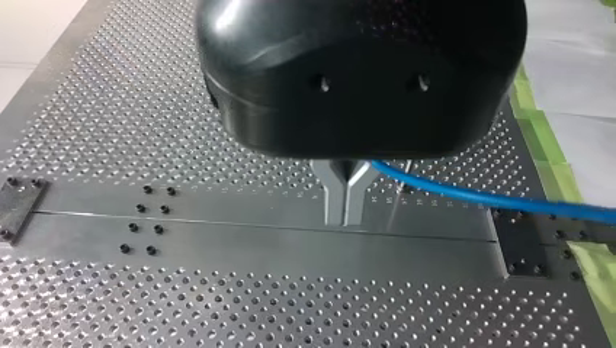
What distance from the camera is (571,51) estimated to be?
86.4cm

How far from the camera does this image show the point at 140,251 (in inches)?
20.29

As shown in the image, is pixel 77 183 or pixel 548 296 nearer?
pixel 548 296

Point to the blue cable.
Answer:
(471, 196)

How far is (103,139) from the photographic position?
63.1 centimetres

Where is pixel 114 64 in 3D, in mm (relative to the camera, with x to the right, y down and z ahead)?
(-336, -208, 748)

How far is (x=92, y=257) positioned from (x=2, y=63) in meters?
0.53

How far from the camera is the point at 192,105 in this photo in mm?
691

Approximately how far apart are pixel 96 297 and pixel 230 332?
5.95 inches

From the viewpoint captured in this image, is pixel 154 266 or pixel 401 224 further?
pixel 401 224

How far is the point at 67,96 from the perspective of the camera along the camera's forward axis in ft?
2.26

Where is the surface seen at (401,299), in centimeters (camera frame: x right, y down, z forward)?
(9.9, 12.5, 49.3)

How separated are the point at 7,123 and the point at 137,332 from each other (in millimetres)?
404

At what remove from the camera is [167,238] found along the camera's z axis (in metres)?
0.53

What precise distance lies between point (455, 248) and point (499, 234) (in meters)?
0.06

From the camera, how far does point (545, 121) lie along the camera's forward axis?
2.312ft

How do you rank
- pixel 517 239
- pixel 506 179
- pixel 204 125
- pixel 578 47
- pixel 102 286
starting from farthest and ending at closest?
1. pixel 578 47
2. pixel 204 125
3. pixel 506 179
4. pixel 517 239
5. pixel 102 286

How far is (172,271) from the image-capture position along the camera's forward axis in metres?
0.50
